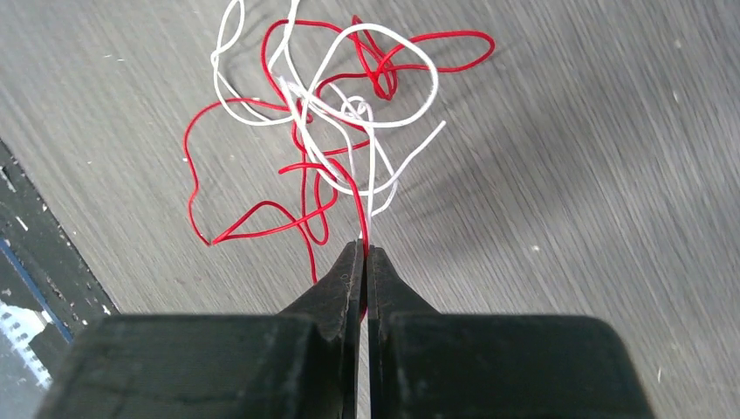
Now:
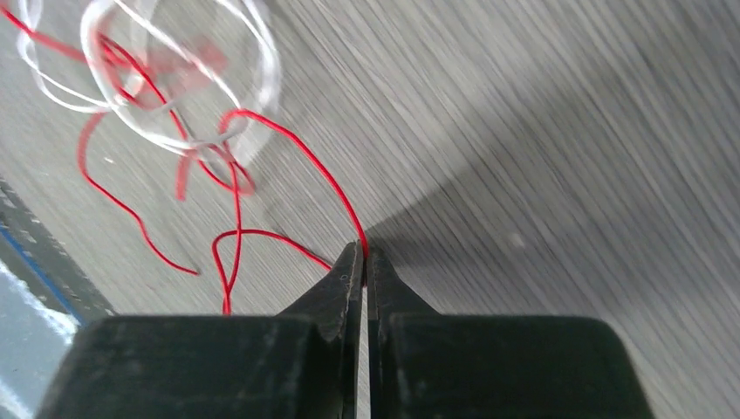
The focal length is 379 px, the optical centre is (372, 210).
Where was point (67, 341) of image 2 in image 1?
[15, 346]
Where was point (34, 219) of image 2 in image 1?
[42, 206]
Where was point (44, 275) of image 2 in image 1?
[21, 266]
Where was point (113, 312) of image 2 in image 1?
[113, 309]
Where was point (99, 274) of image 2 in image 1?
[112, 267]
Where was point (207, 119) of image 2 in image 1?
[312, 140]
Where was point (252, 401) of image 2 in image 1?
on the gripper
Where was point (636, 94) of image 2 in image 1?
[613, 168]
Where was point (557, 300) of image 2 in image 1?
[553, 288]
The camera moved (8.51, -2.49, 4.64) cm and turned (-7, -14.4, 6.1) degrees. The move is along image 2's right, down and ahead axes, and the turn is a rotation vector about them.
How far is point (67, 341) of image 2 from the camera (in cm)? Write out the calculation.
Same point in image 1: (15, 346)
Lens distortion: small
Corrected for the turn = (15, 346) rotated by (7, 14.4, -6.1) degrees = (181, 303)
Parallax in x = 181 − 67 = 114 px
Pixels from centre = 181 − 372 = -191 px
Depth = (focal length × move right − pixels from centre × move ahead) ÷ parallax = (379 × 8.51 − (-191) × 4.64) ÷ 114 = (3225.29 − (-886.24)) ÷ 114 = 4111.53 ÷ 114 = 36.1 cm
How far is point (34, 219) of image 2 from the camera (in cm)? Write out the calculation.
Same point in image 1: (42, 206)
Lens distortion: small
Corrected for the turn = (42, 206) rotated by (7, 14.4, -6.1) degrees = (180, 189)
Parallax in x = 180 − 34 = 146 px
Pixels from centre = 180 − 372 = -192 px
Depth = (focal length × move right − pixels from centre × move ahead) ÷ parallax = (379 × 8.51 − (-192) × 4.64) ÷ 146 = (3225.29 − (-890.88)) ÷ 146 = 4116.17 ÷ 146 = 28.2 cm
